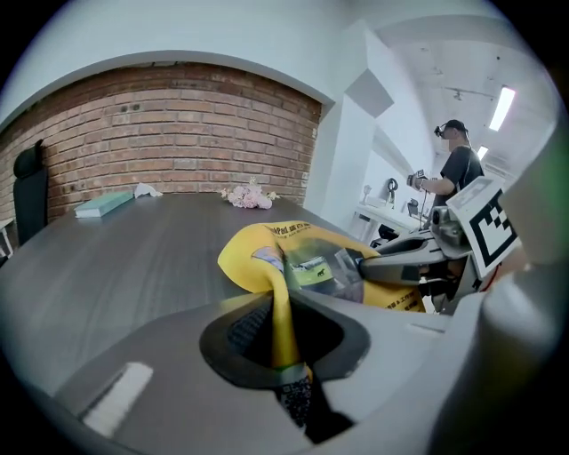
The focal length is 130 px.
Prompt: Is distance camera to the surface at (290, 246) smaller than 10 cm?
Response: no

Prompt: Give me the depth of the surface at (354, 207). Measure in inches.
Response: approximately 40.8 in

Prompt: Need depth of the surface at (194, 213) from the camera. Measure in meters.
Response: approximately 0.394 m

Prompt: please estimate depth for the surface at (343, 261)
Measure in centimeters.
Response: approximately 16.4 cm

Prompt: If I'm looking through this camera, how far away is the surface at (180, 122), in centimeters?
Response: approximately 44.0 cm

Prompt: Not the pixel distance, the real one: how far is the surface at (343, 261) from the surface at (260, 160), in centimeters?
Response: approximately 73.6 cm

